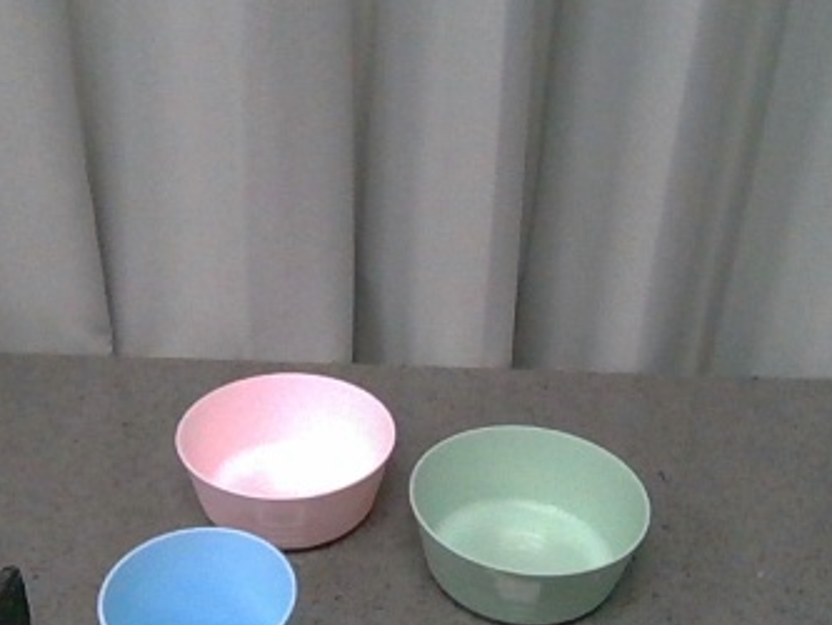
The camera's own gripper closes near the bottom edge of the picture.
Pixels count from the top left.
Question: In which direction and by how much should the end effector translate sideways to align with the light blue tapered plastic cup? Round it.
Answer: 0.07 m left

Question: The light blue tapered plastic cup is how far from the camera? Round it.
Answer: 0.43 m

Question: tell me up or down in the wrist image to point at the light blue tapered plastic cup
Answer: down

